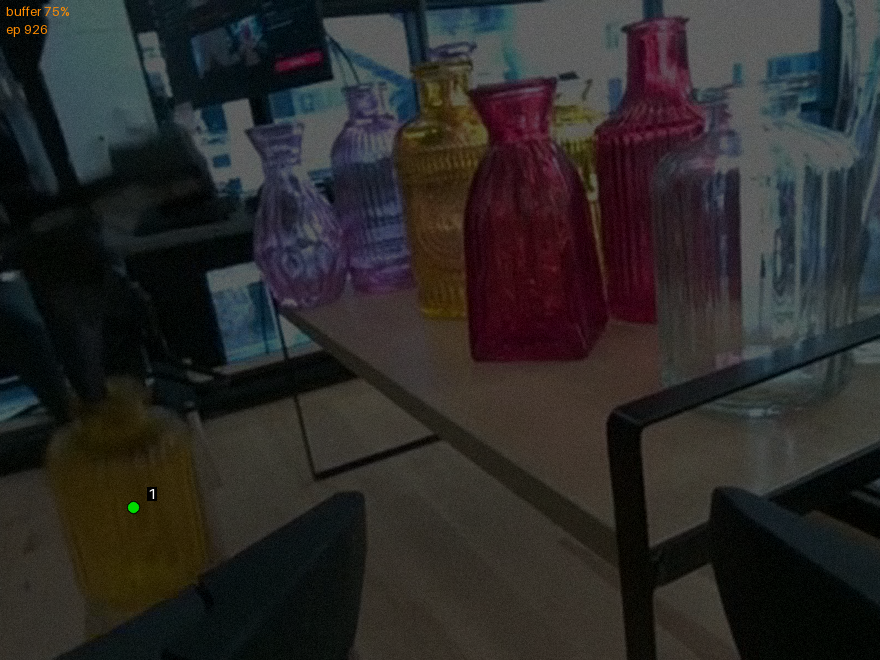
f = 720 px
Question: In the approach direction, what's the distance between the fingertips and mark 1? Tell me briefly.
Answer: About 17.6 centimeters along the axis.

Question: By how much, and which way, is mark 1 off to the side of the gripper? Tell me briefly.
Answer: From here, 15.9 centimeters left.

